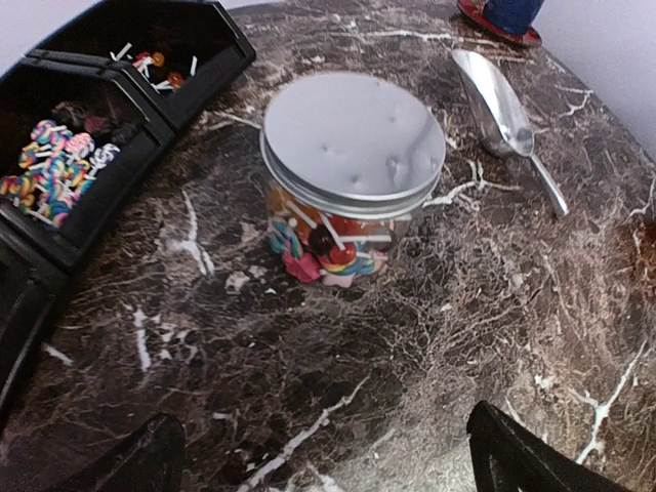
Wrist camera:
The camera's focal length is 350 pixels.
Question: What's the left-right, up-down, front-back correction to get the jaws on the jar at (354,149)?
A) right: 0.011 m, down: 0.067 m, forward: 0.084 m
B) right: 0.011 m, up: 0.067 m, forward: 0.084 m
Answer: B) right: 0.011 m, up: 0.067 m, forward: 0.084 m

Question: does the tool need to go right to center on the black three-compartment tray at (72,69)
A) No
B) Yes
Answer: A) No

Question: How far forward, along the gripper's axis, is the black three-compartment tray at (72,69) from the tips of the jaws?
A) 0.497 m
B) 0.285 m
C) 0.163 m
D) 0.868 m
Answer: C) 0.163 m

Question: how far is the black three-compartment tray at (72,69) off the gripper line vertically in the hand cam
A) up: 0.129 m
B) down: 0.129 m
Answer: A) up: 0.129 m

